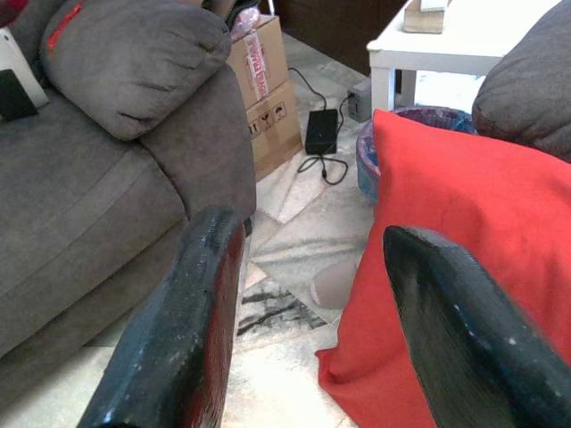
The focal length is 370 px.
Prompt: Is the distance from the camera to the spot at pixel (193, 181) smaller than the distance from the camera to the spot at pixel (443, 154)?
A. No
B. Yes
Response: A.

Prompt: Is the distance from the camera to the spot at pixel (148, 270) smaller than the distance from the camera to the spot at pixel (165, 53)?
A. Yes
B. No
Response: B.

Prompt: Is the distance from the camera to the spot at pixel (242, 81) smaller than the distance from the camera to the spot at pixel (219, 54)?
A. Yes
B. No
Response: B.

